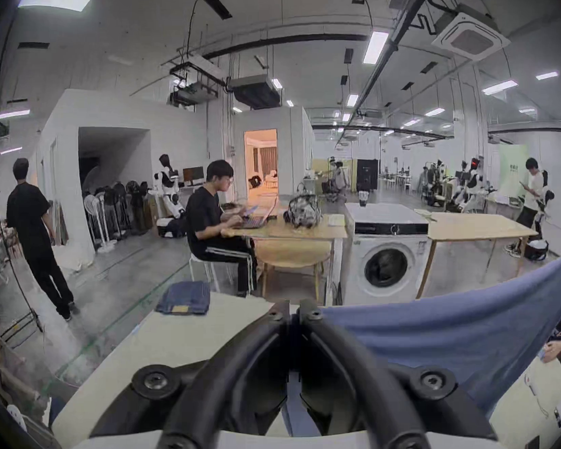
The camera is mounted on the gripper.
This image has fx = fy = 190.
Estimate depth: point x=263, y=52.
15.3 ft

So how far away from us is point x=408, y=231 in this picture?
3.8 ft

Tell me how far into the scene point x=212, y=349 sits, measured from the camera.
2.1 ft

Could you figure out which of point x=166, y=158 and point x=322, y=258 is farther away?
point x=166, y=158

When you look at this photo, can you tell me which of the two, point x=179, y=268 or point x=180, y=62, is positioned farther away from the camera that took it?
point x=180, y=62

